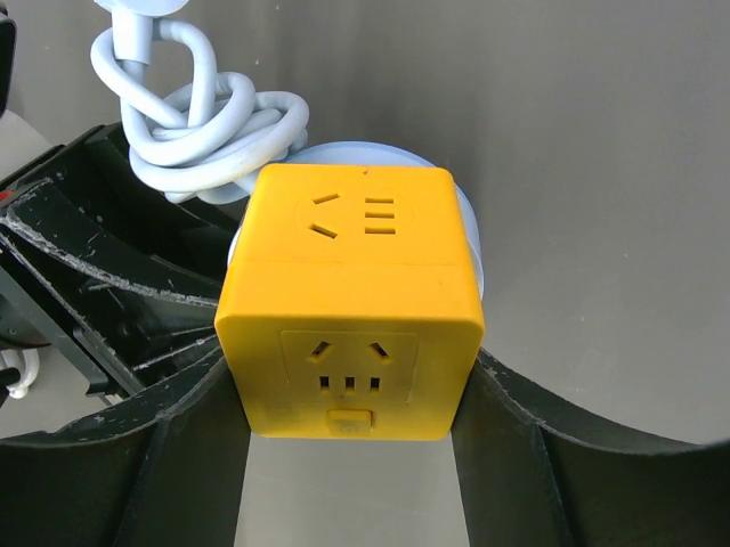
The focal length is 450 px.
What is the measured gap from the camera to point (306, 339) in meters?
0.10

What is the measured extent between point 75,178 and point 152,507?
142 mm

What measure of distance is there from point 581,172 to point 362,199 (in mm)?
137

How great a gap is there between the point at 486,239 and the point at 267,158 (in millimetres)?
119

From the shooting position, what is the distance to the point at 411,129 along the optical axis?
21.8 cm

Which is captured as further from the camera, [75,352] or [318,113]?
[318,113]

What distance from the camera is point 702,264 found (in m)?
0.20

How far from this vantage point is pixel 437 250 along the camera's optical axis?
10.3 cm

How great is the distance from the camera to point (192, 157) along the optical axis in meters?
0.14

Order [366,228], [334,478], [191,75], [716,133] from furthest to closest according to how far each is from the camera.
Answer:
[334,478] → [191,75] → [716,133] → [366,228]

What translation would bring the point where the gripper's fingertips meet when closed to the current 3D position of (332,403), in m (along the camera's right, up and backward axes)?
(-0.004, -0.012, 0.036)

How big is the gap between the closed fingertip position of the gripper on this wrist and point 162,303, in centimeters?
7.5

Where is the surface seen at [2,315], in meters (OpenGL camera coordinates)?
(-0.151, -0.016, -0.184)

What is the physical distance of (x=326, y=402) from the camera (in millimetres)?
112

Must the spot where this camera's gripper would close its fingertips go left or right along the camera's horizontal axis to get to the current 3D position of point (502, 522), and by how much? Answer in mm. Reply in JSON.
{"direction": "right", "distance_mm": 31}

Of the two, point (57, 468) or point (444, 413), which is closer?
point (57, 468)

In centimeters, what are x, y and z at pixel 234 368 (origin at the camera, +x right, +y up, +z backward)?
(-3.1, -2.2, -10.7)

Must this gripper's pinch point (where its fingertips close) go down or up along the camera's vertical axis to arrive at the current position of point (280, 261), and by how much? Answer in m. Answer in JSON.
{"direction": "up", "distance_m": 0.024}

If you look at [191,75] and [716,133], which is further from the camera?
[191,75]

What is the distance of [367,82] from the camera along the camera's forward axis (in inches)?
8.63

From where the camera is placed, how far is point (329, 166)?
0.12 metres

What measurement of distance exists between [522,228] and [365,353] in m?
0.14

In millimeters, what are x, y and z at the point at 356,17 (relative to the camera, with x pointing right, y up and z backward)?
(-4, 126, -215)

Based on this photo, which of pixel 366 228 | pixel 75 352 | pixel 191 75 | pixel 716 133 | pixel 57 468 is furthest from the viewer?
pixel 191 75

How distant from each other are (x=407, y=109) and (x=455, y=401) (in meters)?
0.15

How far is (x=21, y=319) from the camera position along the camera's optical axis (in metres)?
0.18

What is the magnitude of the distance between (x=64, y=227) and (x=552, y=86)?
205 millimetres
